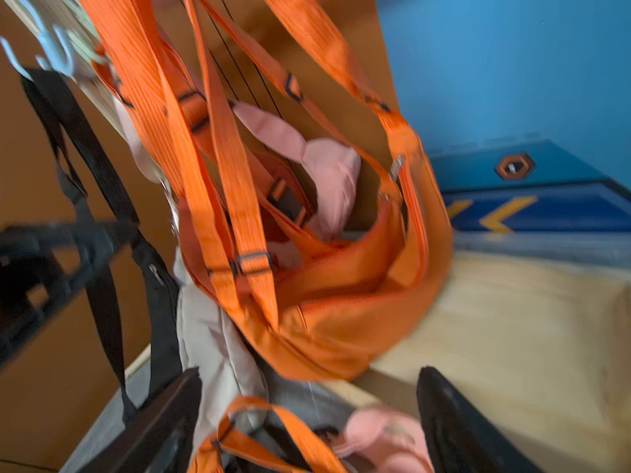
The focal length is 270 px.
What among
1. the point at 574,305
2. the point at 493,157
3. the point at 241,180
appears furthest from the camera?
the point at 493,157

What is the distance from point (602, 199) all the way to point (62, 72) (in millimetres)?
704

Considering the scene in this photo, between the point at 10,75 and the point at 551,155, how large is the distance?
92.5 centimetres

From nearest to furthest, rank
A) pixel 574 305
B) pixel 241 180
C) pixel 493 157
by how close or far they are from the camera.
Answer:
pixel 241 180
pixel 574 305
pixel 493 157

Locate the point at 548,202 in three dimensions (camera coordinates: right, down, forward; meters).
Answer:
(0.352, -0.048, 0.408)

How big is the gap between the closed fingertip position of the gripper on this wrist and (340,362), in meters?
0.26

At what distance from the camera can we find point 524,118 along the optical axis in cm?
34.3

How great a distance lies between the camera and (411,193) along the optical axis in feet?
0.98

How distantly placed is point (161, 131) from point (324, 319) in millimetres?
251

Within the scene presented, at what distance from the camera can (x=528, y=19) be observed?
0.913 feet

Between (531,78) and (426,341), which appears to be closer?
(531,78)

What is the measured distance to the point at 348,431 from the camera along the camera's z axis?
12.12 inches

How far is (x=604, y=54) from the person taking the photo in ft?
0.91

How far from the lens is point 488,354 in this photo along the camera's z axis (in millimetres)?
347

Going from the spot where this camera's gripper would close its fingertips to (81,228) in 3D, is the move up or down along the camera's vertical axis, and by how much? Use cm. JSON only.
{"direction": "up", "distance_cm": 5.3}

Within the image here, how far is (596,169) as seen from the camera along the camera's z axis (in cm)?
35.5

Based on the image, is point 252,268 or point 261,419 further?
point 261,419

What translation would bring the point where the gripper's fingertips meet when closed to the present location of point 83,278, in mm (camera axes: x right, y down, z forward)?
(-136, -26, 58)

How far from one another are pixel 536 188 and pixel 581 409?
0.27m

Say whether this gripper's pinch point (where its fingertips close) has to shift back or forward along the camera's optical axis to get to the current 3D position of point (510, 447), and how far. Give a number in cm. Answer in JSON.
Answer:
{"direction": "back", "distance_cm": 3.4}

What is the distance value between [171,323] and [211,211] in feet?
0.91

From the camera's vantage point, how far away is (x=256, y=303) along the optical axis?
27.6 centimetres

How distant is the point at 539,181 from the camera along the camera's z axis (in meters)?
0.39

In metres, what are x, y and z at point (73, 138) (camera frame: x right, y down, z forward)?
(-0.285, -0.107, 0.301)

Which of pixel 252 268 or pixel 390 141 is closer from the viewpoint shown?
pixel 252 268

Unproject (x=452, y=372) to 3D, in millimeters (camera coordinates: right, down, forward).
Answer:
(178, 165, 352)

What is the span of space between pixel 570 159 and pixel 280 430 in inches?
19.49
